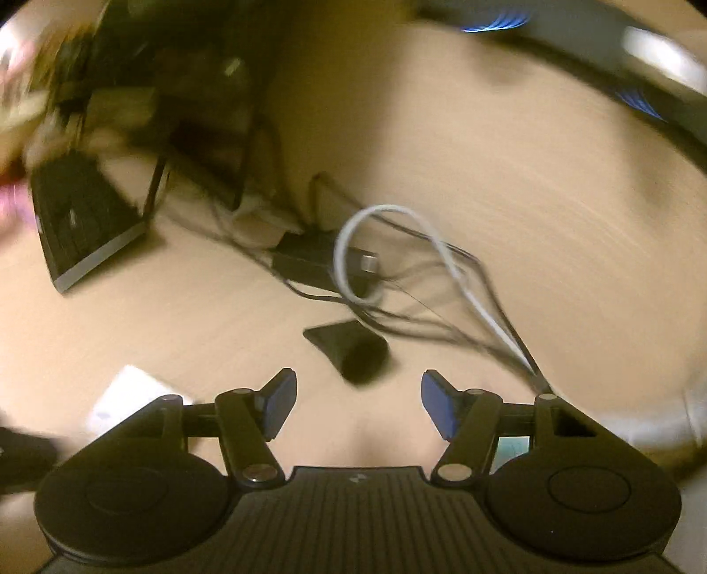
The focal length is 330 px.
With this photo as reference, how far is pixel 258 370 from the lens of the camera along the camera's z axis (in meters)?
0.279

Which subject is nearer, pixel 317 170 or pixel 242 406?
pixel 242 406

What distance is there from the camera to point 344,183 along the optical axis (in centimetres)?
39.1

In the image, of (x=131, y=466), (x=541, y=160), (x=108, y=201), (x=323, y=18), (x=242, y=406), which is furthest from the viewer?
(x=108, y=201)

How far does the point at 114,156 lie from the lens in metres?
0.526

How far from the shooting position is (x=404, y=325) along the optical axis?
0.365 m

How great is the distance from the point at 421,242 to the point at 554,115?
0.199 m

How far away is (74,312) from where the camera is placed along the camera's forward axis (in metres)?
0.255

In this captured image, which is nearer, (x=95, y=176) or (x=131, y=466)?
(x=131, y=466)

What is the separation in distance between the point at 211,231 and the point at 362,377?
0.922ft

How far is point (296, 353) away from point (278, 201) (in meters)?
0.258

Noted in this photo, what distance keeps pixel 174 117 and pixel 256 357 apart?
11.46 inches

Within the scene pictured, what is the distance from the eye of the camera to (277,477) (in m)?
0.057

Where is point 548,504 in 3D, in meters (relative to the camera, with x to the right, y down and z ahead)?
(0.036, 0.038, 0.045)

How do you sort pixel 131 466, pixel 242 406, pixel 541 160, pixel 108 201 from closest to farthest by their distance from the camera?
pixel 131 466, pixel 242 406, pixel 541 160, pixel 108 201

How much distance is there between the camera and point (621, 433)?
24.8 centimetres

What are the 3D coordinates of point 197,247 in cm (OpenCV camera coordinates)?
(-20.0, -6.7, 38.0)

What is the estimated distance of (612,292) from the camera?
0.796 ft

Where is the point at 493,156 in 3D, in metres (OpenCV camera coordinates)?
(0.129, -0.135, 0.271)

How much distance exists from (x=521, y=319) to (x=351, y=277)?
7.35 inches

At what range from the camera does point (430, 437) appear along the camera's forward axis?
26.9 cm

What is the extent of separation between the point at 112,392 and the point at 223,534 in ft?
0.748
